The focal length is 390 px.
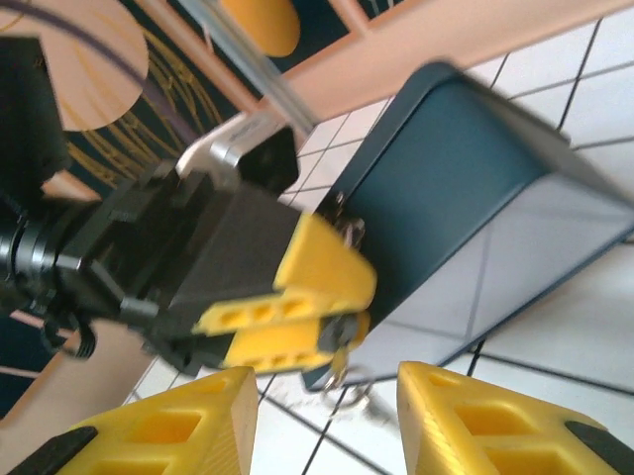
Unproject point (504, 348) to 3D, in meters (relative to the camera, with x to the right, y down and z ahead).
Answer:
(0.128, 0.073, 0.265)

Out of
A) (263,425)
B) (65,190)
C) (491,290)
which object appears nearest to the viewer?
(491,290)

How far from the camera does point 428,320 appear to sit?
201 millimetres

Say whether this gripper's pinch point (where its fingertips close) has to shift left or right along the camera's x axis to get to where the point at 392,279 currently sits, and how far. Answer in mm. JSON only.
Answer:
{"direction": "right", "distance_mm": 31}

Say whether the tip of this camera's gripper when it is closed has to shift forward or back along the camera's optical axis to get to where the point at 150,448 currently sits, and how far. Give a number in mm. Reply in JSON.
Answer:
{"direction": "back", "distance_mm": 34}

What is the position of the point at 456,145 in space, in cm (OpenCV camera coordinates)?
(5.4, -3.7, 15.2)

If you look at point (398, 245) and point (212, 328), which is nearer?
point (212, 328)

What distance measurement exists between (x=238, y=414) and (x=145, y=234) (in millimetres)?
92

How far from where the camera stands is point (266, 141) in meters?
0.20

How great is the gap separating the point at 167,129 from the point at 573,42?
0.62m

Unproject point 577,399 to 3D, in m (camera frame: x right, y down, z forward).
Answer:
(0.148, 0.089, 0.219)

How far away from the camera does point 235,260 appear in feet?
0.45

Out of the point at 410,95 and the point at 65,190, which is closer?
the point at 410,95

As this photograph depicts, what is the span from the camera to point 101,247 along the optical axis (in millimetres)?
133

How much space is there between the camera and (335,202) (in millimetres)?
208

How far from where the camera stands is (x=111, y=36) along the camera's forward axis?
2.142 feet

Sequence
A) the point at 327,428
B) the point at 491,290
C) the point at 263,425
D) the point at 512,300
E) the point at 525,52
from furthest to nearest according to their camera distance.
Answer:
the point at 525,52 → the point at 263,425 → the point at 327,428 → the point at 512,300 → the point at 491,290

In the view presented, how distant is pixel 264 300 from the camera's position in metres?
0.13

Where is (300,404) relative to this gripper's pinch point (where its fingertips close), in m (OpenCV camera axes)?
(-0.017, 0.115, 0.264)

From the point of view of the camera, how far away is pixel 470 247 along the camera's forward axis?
0.15m

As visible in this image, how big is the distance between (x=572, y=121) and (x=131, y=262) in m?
0.39

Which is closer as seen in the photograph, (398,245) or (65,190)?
(398,245)

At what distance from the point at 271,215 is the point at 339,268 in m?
0.03

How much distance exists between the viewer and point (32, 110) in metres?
0.16

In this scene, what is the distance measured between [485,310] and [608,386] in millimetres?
77

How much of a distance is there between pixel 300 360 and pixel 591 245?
15.5 centimetres

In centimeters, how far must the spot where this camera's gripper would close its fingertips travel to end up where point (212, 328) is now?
6.5
